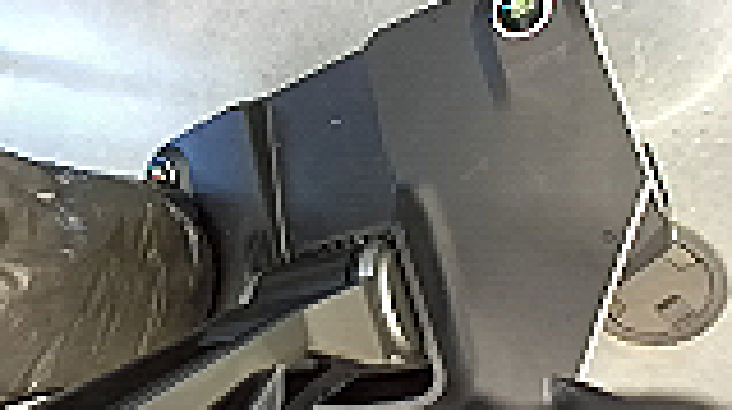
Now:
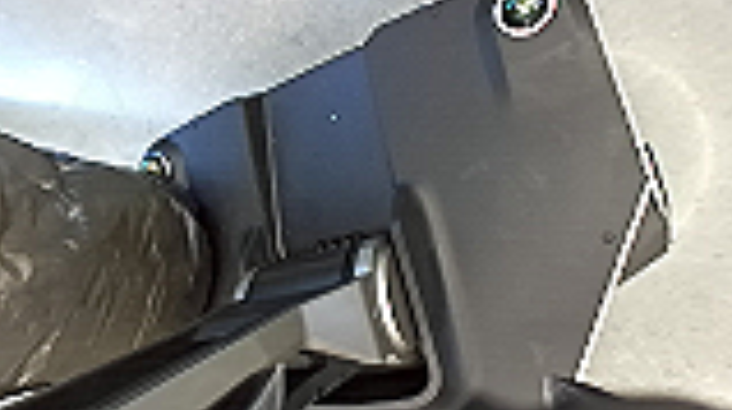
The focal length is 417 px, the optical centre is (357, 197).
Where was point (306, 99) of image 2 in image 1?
[308, 103]
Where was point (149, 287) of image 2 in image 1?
[150, 293]
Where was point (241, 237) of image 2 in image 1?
[246, 242]
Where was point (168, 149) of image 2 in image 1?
[172, 154]
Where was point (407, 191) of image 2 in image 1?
[407, 193]
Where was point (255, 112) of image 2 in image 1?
[259, 117]
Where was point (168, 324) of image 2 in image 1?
[172, 329]
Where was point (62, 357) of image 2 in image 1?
[67, 364]
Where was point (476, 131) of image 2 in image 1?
[478, 130]
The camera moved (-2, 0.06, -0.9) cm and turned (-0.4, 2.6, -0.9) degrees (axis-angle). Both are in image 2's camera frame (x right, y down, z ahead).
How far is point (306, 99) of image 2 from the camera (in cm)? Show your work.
Same point in image 1: (308, 103)
Lens distortion: small
Corrected for the turn = (308, 103) rotated by (0.4, -2.6, 0.9) degrees = (290, 98)
Disparity in x = 290 - 306 = -16 px
Pixels from centre = 290 - 357 = -67 px
Depth = (focal length * move right - pixels from centre * move ahead) / disparity = (417 * (-2) - (-67) * (-0.9)) / (-16) = (-834 - 60.3) / (-16) = -894.3 / (-16) = 55.9 cm
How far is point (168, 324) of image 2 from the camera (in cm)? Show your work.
Same point in image 1: (172, 329)
Lens distortion: small
Corrected for the turn = (172, 329) rotated by (0.4, -2.6, 0.9) degrees = (147, 326)
Disparity in x = 147 - 168 = -21 px
Pixels from centre = 147 - 357 = -210 px
Depth = (focal length * move right - pixels from centre * move ahead) / disparity = (417 * (-2) - (-210) * (-0.9)) / (-21) = (-834 - 189) / (-21) = -1023 / (-21) = 48.7 cm
